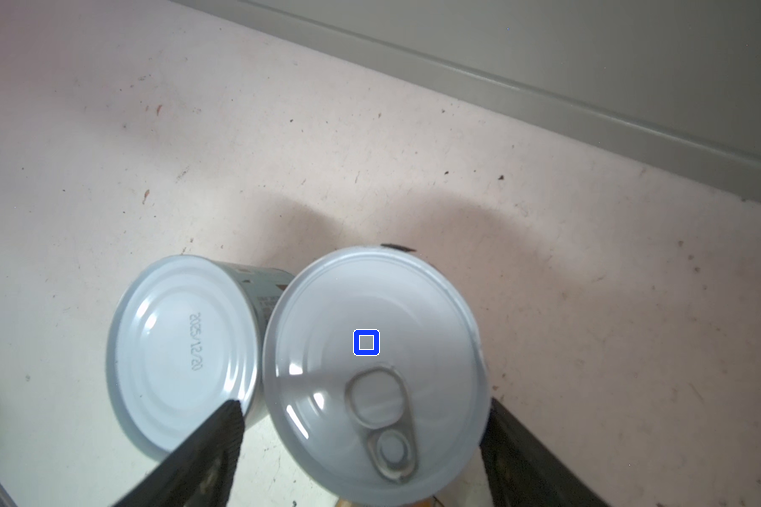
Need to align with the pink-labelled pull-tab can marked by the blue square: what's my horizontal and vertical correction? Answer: Roughly 0.3 centimetres to the right and 2.0 centimetres up.
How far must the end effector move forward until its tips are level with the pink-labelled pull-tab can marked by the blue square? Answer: The pink-labelled pull-tab can marked by the blue square is 1.0 centimetres ahead.
